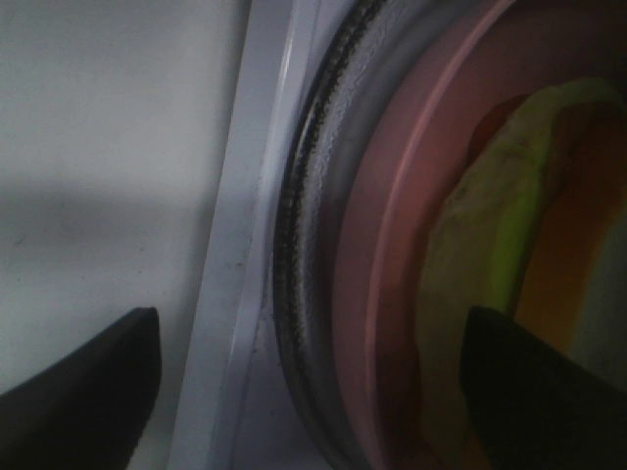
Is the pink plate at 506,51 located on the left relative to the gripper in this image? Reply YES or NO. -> NO.
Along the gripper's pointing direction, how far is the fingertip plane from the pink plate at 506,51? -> 7.3 centimeters.
